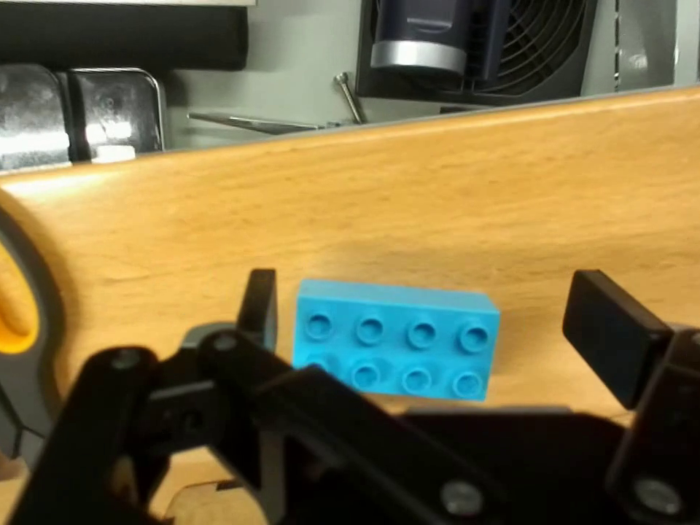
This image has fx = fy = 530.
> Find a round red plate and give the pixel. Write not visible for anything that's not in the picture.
not visible
> Any counter in view? Answer yes or no.
Yes.
> Tell me which of the point at [427, 367] and the point at [136, 63] sits nearer to the lens.
The point at [427, 367].
